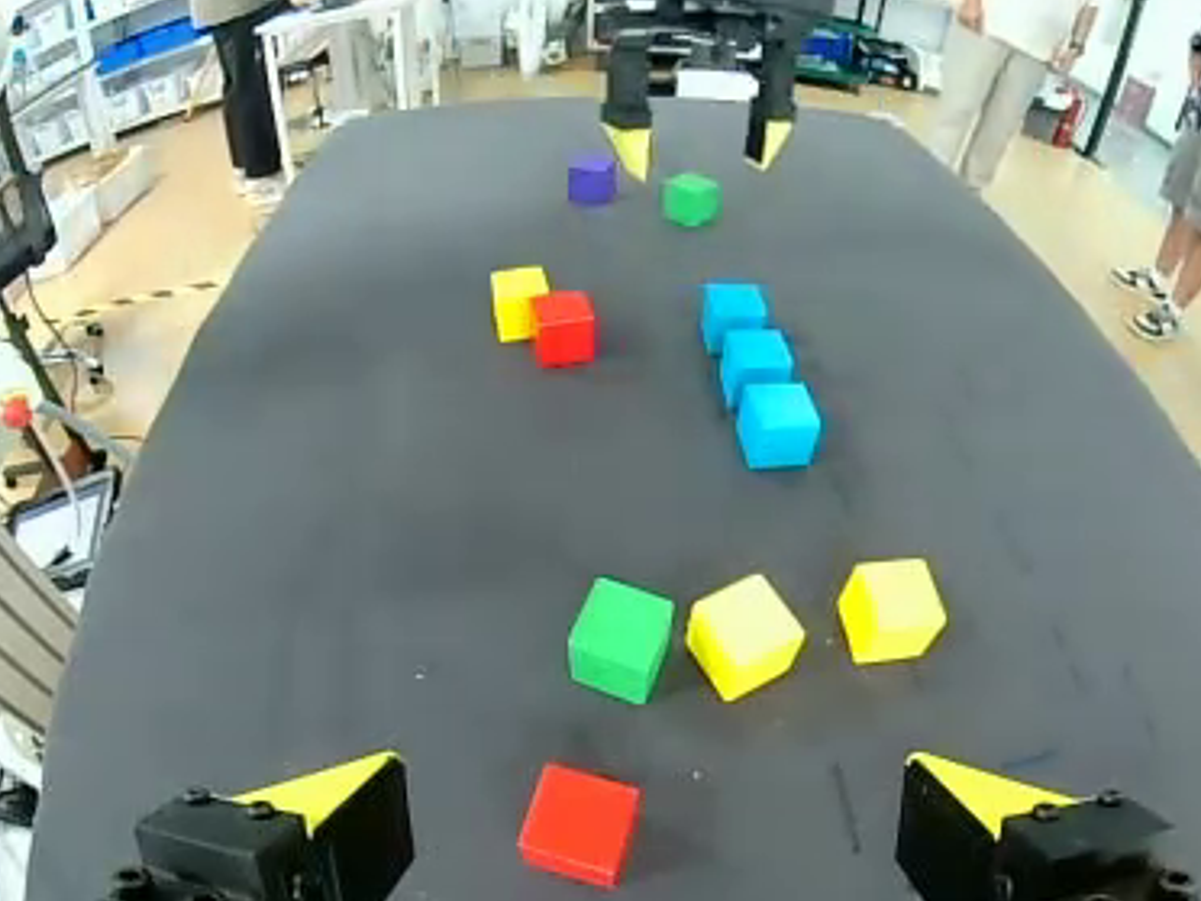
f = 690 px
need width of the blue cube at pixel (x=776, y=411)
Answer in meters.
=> 0.038 m
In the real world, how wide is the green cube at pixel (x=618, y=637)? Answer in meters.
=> 0.032 m
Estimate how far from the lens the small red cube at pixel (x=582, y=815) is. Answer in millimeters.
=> 192 mm
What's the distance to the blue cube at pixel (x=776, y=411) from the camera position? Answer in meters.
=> 0.312 m
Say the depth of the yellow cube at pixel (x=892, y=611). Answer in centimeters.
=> 24.8 cm
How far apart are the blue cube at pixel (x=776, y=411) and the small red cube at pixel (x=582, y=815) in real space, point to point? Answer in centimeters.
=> 19.9 cm
